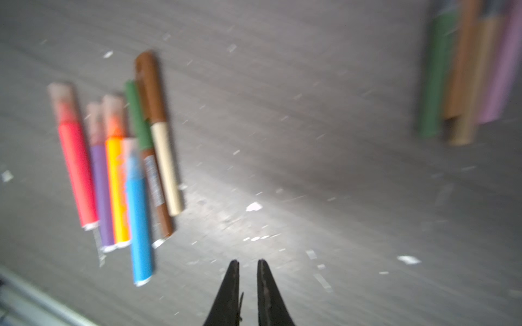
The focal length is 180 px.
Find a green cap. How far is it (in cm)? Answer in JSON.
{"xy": [142, 128], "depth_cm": 16.2}
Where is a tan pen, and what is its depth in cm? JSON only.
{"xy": [147, 78], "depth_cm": 15.6}
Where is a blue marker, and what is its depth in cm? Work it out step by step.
Location: (134, 184)
Edges: (131, 138), (144, 284)
Size in pixels = √((144 - 131)² + (284 - 138)²) = 147 px
Physical size ≈ 13.2 cm
Distance from the camera = focal length · physical size / size in pixels = 180 · 13.2 / 147 = 16.2 cm
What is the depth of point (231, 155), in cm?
16.5
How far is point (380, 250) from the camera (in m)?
0.156
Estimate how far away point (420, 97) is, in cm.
14.1
